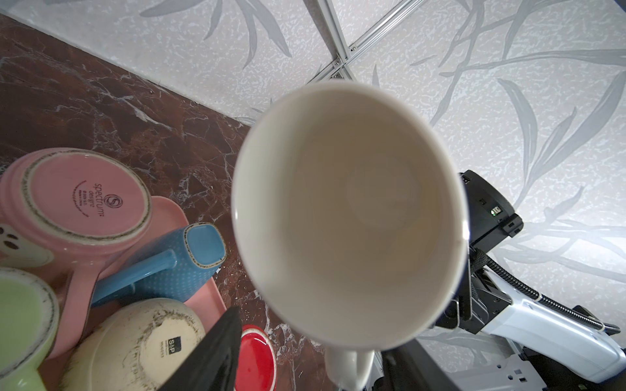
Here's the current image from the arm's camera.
If a pan meant to centre the blue mug at pixel x=170, y=267 went the right way but far too far, which edge of the view would the blue mug at pixel x=170, y=267 drift toward, left or right?

right

If an object at the centre and the pink mug at pixel x=77, y=207 were listed from left to right, would the pink mug at pixel x=77, y=207 be listed after or before the centre object?

before

Rotating the image by a full turn, which half holds the pink mug at pixel x=77, y=207, left or right?

left

